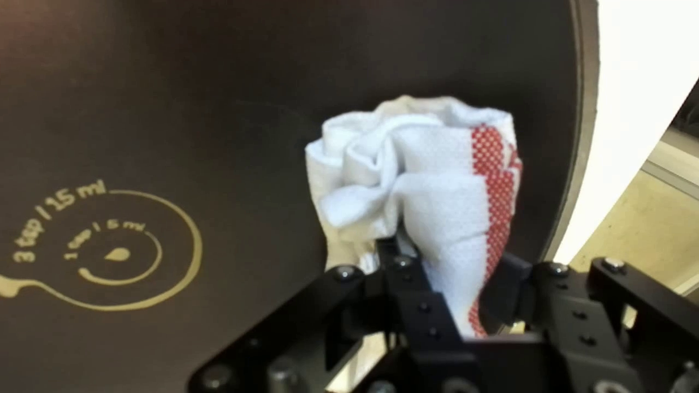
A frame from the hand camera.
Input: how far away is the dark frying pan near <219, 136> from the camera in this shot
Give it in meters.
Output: about 0.142 meters
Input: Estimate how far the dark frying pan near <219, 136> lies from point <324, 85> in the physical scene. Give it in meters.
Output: about 0.042 meters
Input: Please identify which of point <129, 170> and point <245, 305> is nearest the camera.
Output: point <129, 170>
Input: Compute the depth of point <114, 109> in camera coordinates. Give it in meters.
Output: about 0.126 meters
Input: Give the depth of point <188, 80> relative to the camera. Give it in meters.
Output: about 0.129 meters
